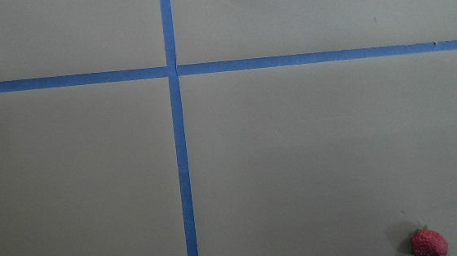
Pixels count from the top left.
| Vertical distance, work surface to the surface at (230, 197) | 0.0 cm |
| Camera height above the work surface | 34.8 cm |
